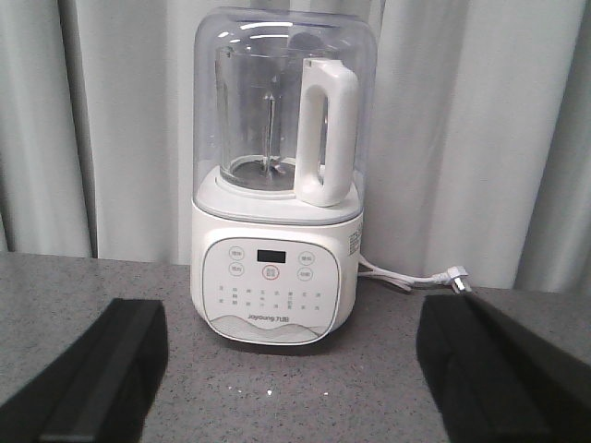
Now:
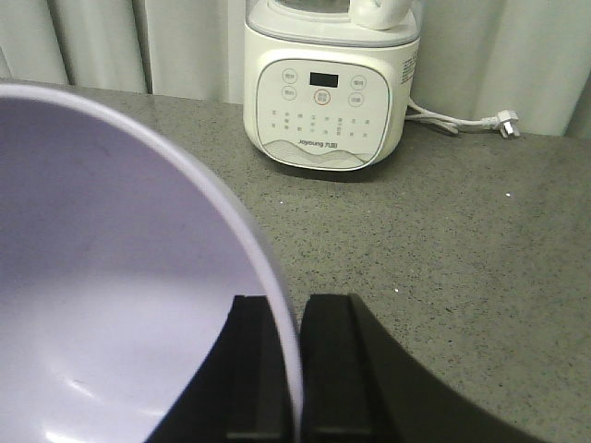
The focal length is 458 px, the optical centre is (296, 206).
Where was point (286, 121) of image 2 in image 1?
[234, 296]
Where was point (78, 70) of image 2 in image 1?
[18, 236]
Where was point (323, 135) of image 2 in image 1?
[274, 309]
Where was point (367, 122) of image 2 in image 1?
[318, 295]
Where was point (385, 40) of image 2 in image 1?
[330, 217]
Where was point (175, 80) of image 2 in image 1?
[122, 244]
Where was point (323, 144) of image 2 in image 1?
[274, 318]
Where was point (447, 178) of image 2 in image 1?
[405, 345]
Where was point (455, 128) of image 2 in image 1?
[408, 286]
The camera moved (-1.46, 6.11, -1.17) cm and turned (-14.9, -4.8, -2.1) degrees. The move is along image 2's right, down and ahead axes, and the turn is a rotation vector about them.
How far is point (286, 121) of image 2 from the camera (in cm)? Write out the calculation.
In image 1: (234, 296)
Lens distortion: small
With the camera's turn undone = (234, 296) rotated by (14.9, 4.8, 2.1) degrees = (273, 174)
Disparity in y = 174 - 121 = 53 px
Pixels from centre = 174 - 206 = -32 px
Depth = (focal length · move down - pixels from centre · move ahead) / disparity = (458 · 6.11 - (-32) · (-1.17)) / 53 = (2798.38 - 37.44) / 53 = 2760.94 / 53 = 52.1 cm
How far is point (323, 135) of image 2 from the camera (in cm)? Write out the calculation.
In image 1: (274, 309)
Lens distortion: small
With the camera's turn undone = (274, 309) rotated by (14.9, 4.8, 2.1) degrees = (311, 188)
Disparity in y = 188 - 135 = 53 px
Pixels from centre = 188 - 206 = -18 px
Depth = (focal length · move down - pixels from centre · move ahead) / disparity = (458 · 6.11 - (-18) · (-1.17)) / 53 = (2798.38 - 21.06) / 53 = 2777.32 / 53 = 52.4 cm
